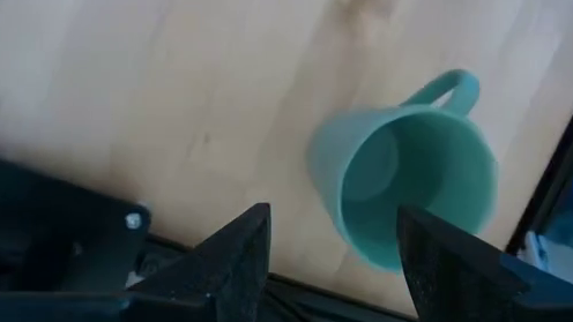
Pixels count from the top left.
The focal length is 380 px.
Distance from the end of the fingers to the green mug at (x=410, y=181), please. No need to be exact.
17 cm away.
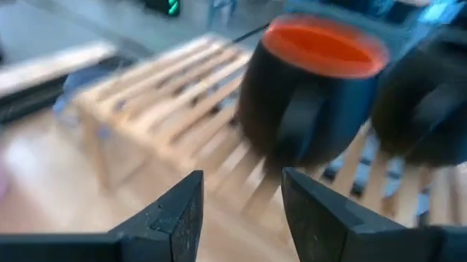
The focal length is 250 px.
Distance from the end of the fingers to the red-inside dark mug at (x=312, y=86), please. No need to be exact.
9 cm away.
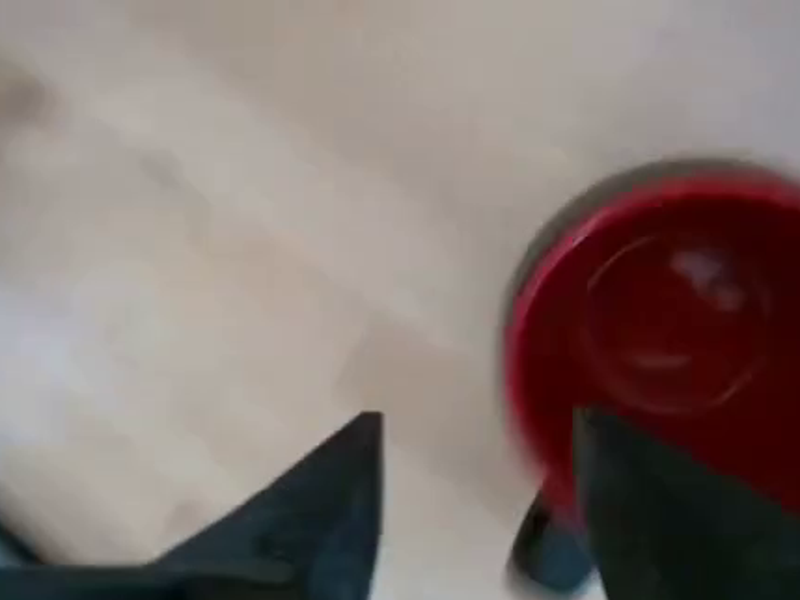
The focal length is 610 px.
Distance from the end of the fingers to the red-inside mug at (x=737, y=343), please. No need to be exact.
13 cm away.
